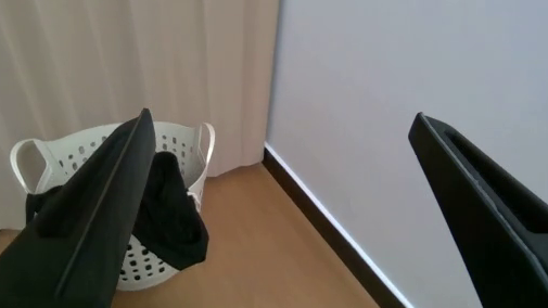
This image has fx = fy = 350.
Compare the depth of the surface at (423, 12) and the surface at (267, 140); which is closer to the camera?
the surface at (423, 12)
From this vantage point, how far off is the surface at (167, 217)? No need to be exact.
28 inches
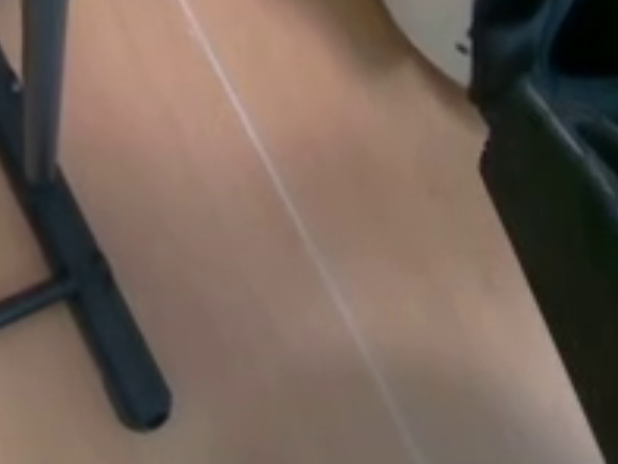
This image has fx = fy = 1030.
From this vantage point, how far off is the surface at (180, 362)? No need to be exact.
32 inches
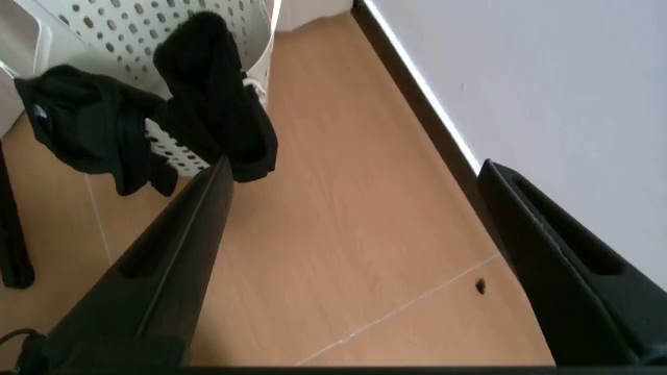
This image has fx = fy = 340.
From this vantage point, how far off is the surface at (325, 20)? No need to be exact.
40 inches
